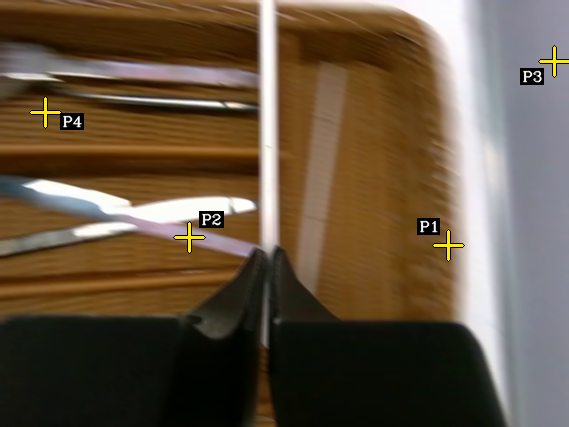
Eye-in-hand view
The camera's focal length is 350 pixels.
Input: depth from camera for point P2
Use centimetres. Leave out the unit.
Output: 27.7
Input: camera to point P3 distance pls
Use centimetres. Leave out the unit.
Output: 32.0
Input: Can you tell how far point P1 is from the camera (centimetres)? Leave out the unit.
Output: 26.4
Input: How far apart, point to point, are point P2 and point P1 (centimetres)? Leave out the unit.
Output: 20.1
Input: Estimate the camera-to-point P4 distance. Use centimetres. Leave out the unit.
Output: 26.4
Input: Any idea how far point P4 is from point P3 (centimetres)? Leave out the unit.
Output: 44.3
